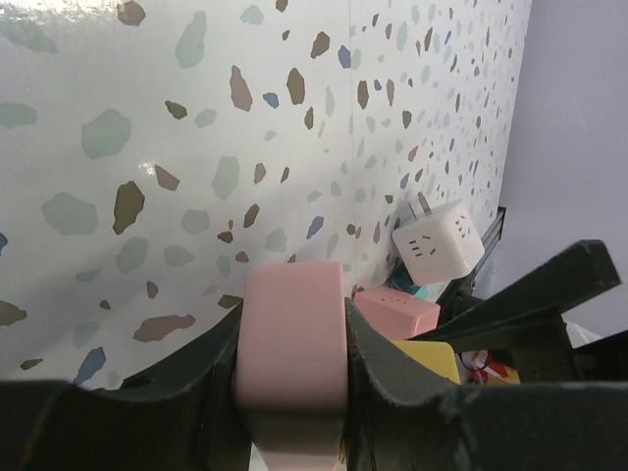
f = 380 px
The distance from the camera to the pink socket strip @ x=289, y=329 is 9.6 cm.
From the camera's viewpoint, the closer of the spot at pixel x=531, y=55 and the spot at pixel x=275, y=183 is the spot at pixel x=275, y=183.
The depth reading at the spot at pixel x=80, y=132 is 12.8 cm.
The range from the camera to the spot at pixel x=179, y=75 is 15.1 cm.
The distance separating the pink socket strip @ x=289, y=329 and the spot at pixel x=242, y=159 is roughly 11.7 cm.
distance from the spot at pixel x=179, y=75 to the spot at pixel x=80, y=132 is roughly 4.5 cm
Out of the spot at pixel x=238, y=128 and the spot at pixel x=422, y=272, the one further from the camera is the spot at pixel x=422, y=272.
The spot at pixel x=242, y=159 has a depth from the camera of 19.0 cm.
